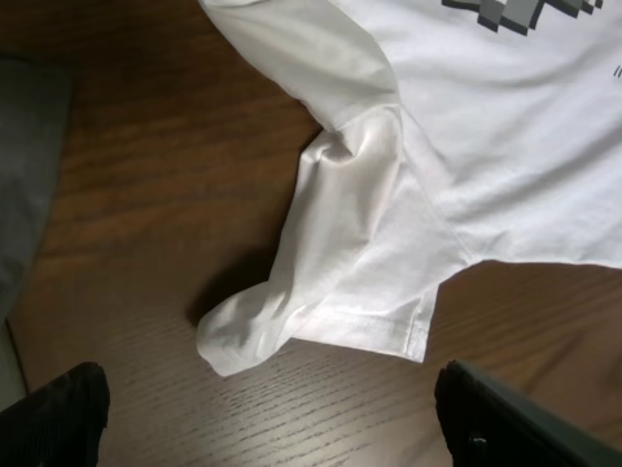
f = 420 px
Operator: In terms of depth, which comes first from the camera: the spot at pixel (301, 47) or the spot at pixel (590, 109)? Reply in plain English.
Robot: Pretty sure it's the spot at pixel (301, 47).
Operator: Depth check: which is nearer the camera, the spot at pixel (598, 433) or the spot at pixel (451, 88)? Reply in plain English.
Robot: The spot at pixel (451, 88) is nearer.
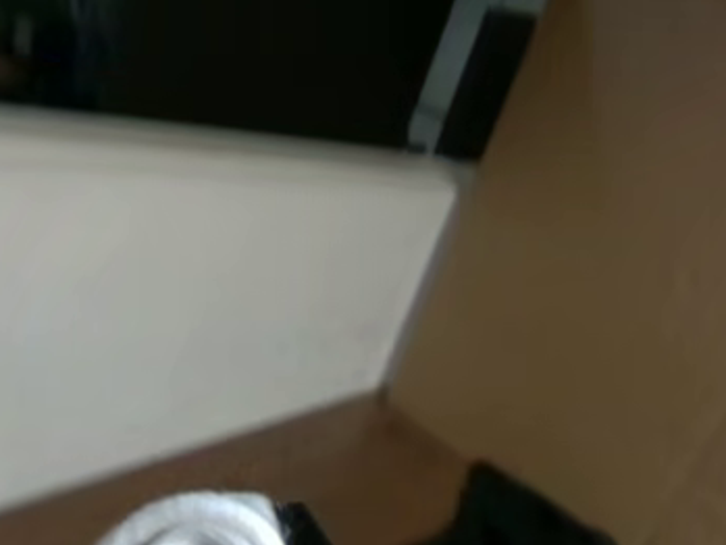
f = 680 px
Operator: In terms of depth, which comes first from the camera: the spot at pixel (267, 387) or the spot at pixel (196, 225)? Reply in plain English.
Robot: Pretty sure it's the spot at pixel (196, 225).
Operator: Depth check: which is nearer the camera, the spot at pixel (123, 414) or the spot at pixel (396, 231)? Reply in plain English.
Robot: The spot at pixel (123, 414) is nearer.
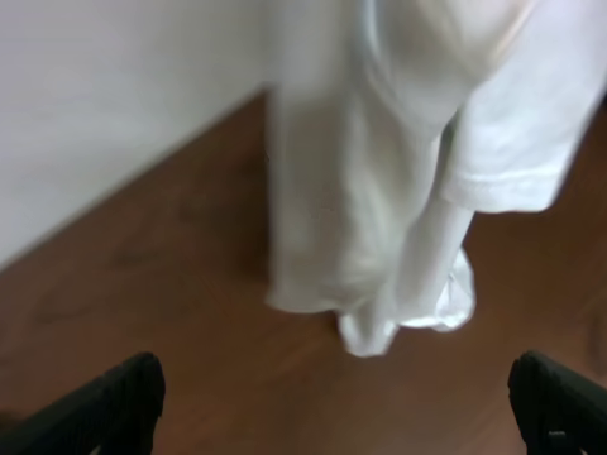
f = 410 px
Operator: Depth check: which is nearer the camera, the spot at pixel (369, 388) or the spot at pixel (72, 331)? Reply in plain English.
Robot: The spot at pixel (369, 388) is nearer.
